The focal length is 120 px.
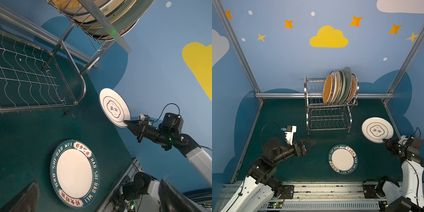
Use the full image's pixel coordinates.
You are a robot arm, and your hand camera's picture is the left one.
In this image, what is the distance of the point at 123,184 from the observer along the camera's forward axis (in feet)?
1.636

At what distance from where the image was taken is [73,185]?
337mm

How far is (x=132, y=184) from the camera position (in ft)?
1.523

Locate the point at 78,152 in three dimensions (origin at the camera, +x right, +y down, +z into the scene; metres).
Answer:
(-0.101, 0.160, 0.416)

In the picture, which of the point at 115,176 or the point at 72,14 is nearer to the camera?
the point at 72,14

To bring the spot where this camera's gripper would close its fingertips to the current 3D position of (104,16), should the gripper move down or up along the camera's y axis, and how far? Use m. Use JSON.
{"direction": "up", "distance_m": 0.176}

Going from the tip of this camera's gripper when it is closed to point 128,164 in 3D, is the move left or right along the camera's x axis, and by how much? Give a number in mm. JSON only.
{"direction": "right", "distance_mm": 133}

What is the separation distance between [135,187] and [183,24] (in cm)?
77.5

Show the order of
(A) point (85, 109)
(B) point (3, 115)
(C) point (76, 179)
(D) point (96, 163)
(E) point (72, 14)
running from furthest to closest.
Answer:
1. (A) point (85, 109)
2. (D) point (96, 163)
3. (C) point (76, 179)
4. (B) point (3, 115)
5. (E) point (72, 14)

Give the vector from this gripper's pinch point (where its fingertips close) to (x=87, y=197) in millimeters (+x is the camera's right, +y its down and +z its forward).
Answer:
(-52, 207, 255)

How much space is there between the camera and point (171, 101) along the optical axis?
0.704 meters

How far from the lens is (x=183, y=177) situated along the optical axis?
0.675 meters

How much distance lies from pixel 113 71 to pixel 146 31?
279 millimetres

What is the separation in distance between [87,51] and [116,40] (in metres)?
0.616

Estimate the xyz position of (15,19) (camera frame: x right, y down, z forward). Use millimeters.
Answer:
(-330, -291, 439)

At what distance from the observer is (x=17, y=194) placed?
0.773 feet

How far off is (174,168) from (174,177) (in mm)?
50

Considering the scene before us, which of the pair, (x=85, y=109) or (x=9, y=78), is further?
(x=85, y=109)

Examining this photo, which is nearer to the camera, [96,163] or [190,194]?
[96,163]

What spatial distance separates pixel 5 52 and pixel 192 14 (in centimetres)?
84.9

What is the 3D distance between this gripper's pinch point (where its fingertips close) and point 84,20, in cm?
25.6

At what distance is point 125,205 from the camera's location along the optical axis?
0.458 metres

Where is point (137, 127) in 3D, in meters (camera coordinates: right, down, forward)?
(0.132, 0.090, 0.504)

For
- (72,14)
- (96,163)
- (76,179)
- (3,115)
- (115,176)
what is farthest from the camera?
(115,176)

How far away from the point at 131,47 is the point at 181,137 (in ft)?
1.907

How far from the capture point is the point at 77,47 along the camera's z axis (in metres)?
0.742

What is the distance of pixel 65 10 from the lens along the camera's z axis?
220 mm
